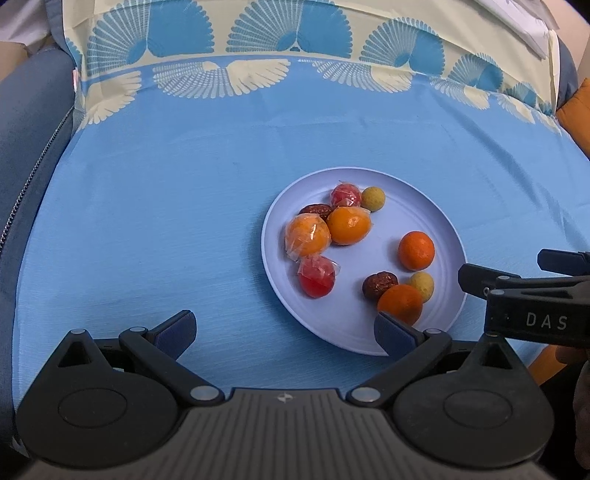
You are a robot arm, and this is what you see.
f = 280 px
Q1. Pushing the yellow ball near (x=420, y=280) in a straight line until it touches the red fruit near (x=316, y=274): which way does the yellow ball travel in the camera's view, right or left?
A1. Left.

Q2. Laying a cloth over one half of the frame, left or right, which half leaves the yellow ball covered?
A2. Right.

